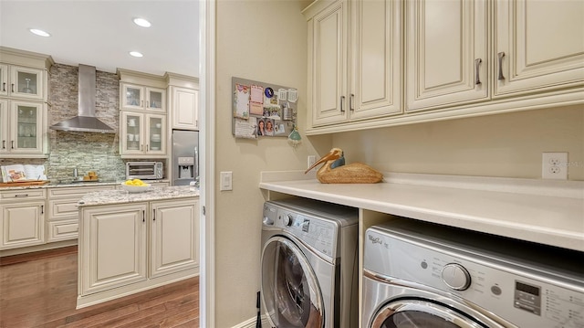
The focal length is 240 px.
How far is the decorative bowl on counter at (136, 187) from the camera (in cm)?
252.1
